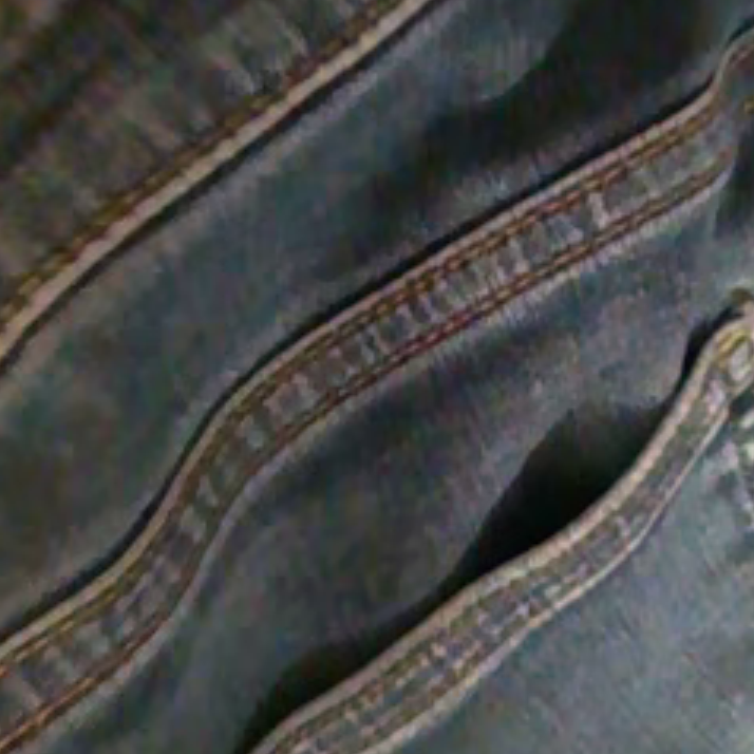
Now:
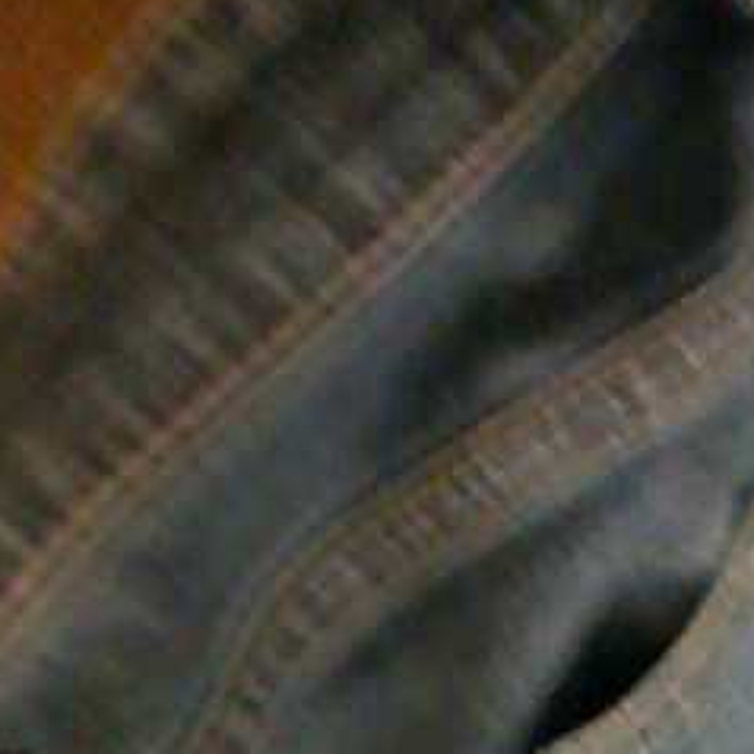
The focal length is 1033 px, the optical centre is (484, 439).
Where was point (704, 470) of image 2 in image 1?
[660, 306]
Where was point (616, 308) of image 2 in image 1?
[576, 141]
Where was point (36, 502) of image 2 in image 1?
out of view
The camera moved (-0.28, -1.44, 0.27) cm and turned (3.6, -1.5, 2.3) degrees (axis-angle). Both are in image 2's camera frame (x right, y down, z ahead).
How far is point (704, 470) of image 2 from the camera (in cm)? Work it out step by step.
Match in image 1: (660, 306)
Lens distortion: small
Without the rotation = (660, 306) rotated by (-3.6, 1.5, -2.3) degrees = (683, 364)
Parallax in y = 364 - 470 = -106 px
Pixels from centre = 364 - 439 = -75 px
Depth = (focal length * move down - pixels from centre * move ahead) / parallax = (1033 * (-1.44) - (-75) * 0.27) / (-106) = (-1487.52 - (-20.25)) / (-106) = -1467.27 / (-106) = 13.8 cm
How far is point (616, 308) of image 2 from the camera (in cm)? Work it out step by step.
Match in image 1: (576, 141)
Lens distortion: small
Without the rotation = (576, 141) rotated by (-3.6, 1.5, -2.3) degrees = (591, 206)
Parallax in y = 206 - 308 = -102 px
Pixels from centre = 206 - 439 = -233 px
Depth = (focal length * move down - pixels from centre * move ahead) / parallax = (1033 * (-1.44) - (-233) * 0.27) / (-102) = (-1487.52 - (-62.91)) / (-102) = -1424.61 / (-102) = 14.0 cm
